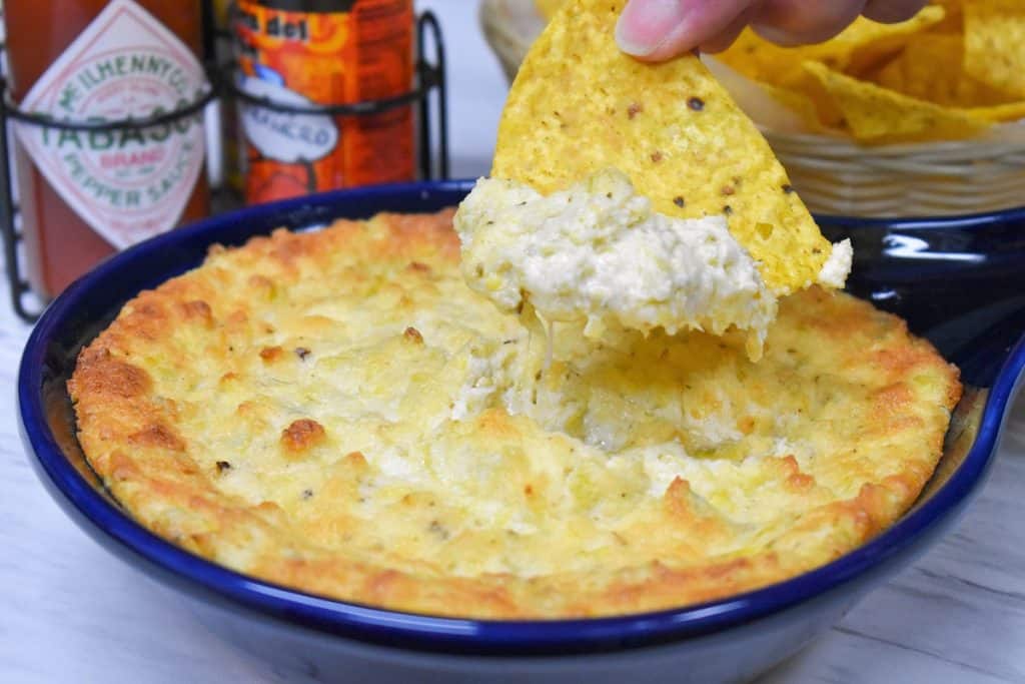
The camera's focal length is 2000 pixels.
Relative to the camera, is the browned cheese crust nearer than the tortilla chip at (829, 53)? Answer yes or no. Yes.
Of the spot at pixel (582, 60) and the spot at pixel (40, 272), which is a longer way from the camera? spot at pixel (40, 272)
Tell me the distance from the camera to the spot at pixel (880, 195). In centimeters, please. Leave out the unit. 49.8
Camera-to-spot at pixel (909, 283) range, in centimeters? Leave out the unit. 45.3
